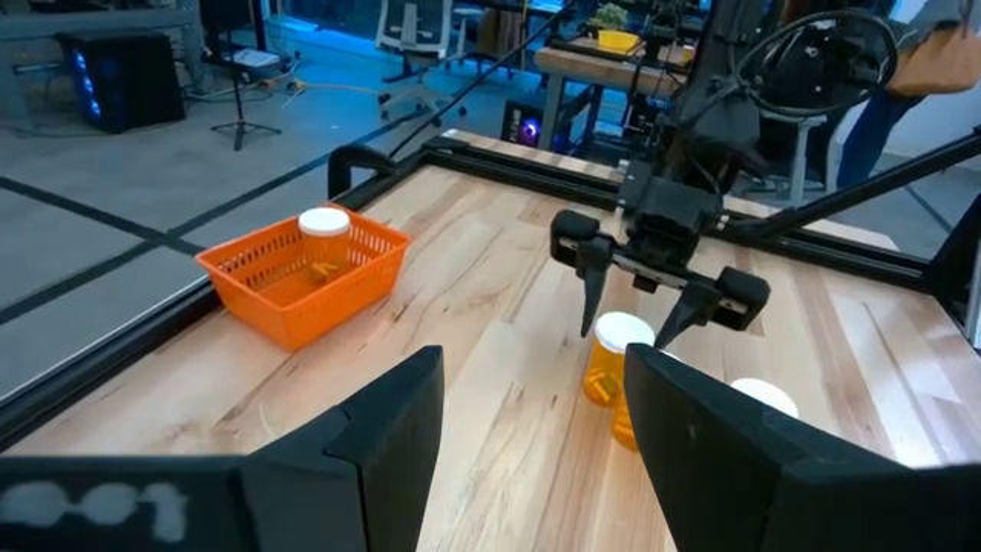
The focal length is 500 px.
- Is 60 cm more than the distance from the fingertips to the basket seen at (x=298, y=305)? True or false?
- true
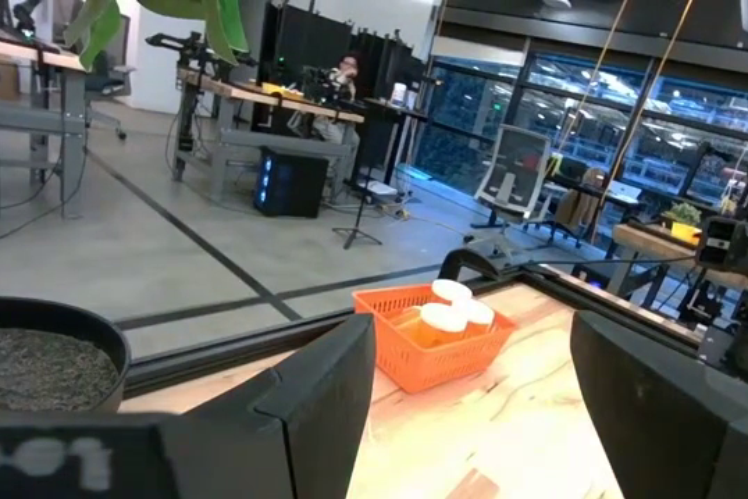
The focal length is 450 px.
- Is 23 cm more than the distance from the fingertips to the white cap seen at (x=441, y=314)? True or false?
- false
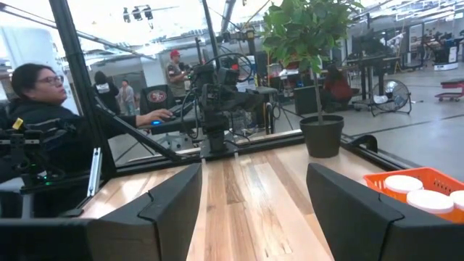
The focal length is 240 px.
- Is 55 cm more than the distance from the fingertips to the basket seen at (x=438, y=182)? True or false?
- true
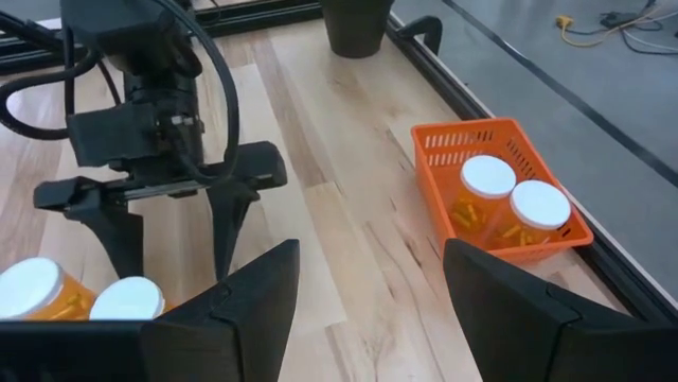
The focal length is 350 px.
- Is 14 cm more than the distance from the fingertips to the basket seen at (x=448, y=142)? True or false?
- false
